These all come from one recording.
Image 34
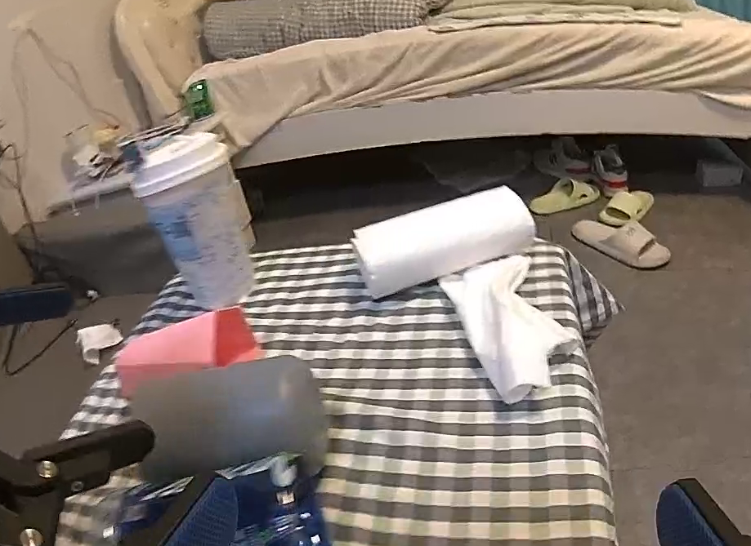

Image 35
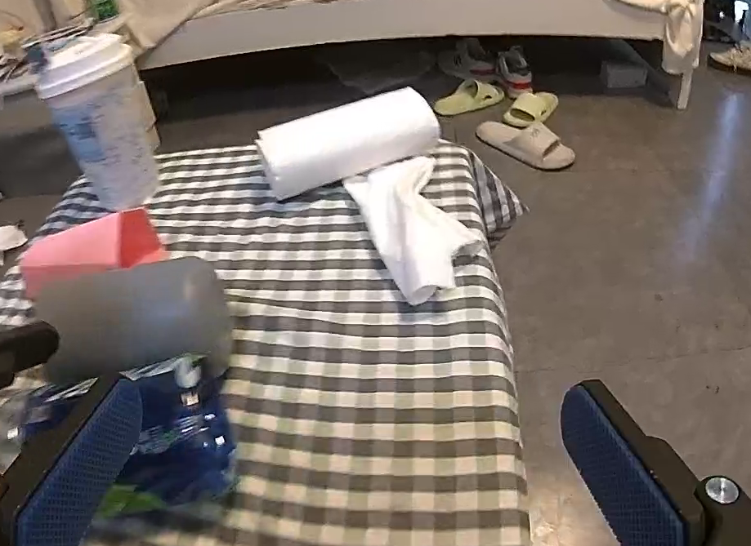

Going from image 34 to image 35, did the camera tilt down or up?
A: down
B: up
A

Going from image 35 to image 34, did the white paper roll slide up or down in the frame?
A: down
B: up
A

